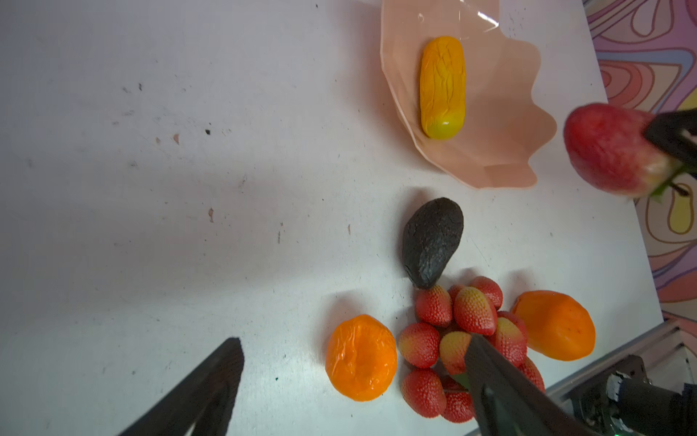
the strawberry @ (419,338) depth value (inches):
8.7
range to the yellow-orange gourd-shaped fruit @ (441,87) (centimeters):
26.8
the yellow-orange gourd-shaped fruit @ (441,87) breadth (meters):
0.049
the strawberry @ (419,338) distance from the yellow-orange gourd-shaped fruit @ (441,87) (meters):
0.243
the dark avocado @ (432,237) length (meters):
0.082
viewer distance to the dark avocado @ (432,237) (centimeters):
22.9
